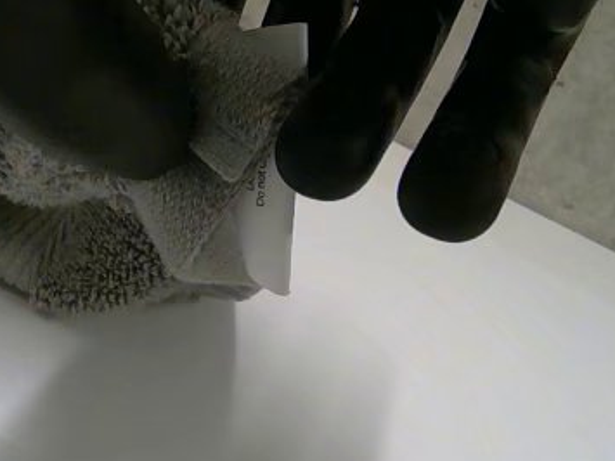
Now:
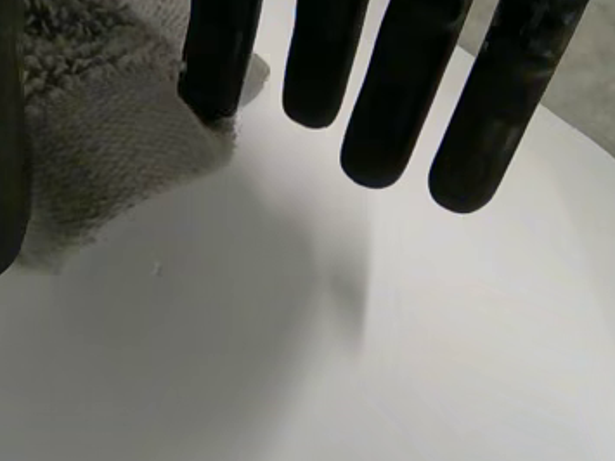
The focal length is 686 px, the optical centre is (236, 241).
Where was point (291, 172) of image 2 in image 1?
[406, 337]
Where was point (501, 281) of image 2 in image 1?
[592, 415]
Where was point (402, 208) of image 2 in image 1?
[498, 360]
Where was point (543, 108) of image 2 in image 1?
out of view
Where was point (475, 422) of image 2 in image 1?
out of view
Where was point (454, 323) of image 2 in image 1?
[553, 449]
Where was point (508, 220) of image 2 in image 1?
[594, 364]
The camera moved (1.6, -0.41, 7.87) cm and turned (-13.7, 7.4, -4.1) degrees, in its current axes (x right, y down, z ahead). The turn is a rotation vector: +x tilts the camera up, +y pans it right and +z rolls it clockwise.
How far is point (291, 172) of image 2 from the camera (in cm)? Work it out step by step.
In image 1: (406, 337)
Lens distortion: small
Corrected for the turn = (406, 337) rotated by (13.7, -7.4, 4.1) degrees = (312, 180)
Disparity in x = 312 − 291 = 21 px
Pixels from centre = 312 − 236 = 76 px
Depth = (focal length × move right − pixels from centre × move ahead) ÷ disparity = (686 × 1.6 − 76 × 7.87) ÷ 21 = (1097.6 − 598.12) ÷ 21 = 499.48 ÷ 21 = 23.8 cm
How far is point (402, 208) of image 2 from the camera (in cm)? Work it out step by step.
In image 1: (498, 360)
Lens distortion: small
Corrected for the turn = (498, 360) rotated by (13.7, -7.4, 4.1) degrees = (395, 208)
Disparity in x = 395 − 402 = -7 px, too small to triangulate
Depth ≈ 25.7 cm
